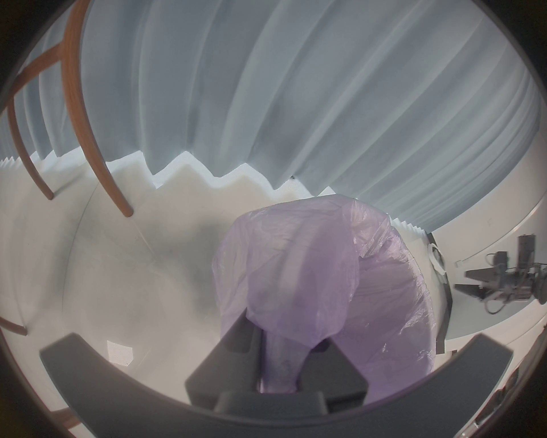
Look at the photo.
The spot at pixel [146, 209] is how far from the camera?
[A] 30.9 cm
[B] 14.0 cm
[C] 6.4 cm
A

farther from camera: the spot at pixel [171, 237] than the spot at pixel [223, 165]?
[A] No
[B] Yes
A

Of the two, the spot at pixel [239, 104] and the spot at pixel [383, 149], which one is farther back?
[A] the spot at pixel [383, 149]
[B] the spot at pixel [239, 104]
A

